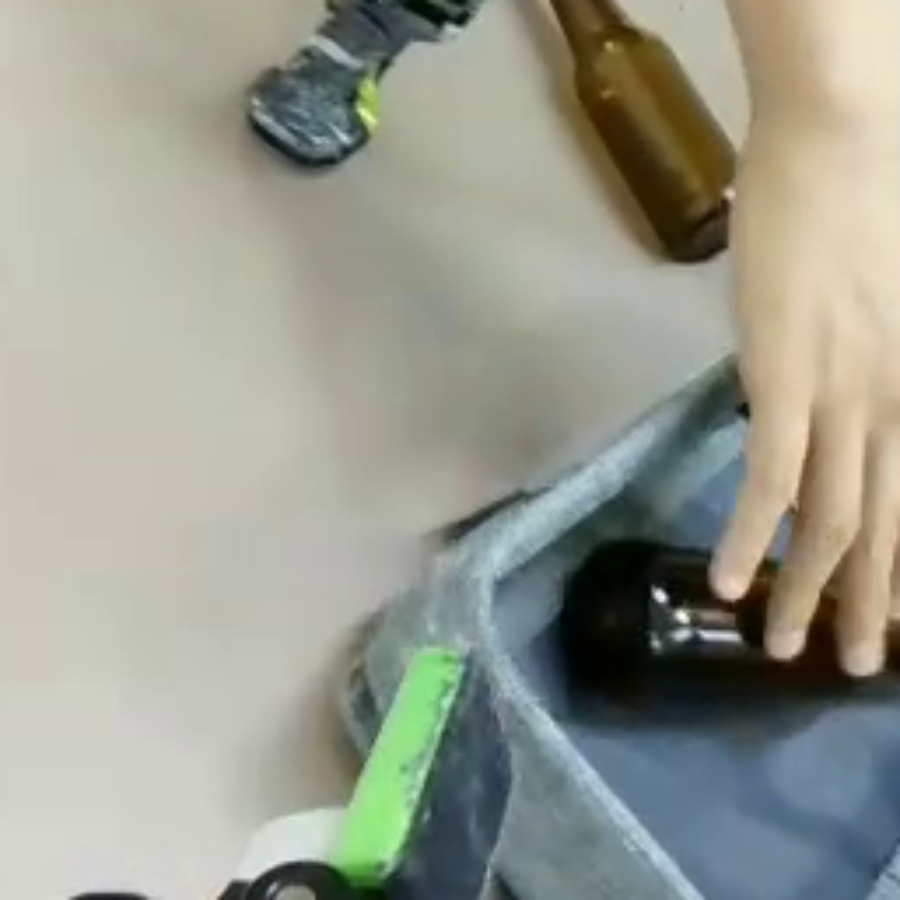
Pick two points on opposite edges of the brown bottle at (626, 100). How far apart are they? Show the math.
Actual span ~ 5.1 cm
Edges: (593, 120), (681, 69)
Apparent span = sqrt((681 - 593)**2 + (120 - 69)**2) = 102 px
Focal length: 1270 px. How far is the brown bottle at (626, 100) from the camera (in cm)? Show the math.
Depth = focal length * actual span / apparent span = 1270 * 5.1 / 102 = 63.5 cm
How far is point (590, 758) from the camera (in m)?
0.416
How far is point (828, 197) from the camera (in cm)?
40.2
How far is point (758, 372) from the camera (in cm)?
40.0
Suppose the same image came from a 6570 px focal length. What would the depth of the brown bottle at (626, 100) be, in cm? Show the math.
Depth = focal length * actual span / apparent span = 6570 * 5.1 / 102 = 328.5 cm
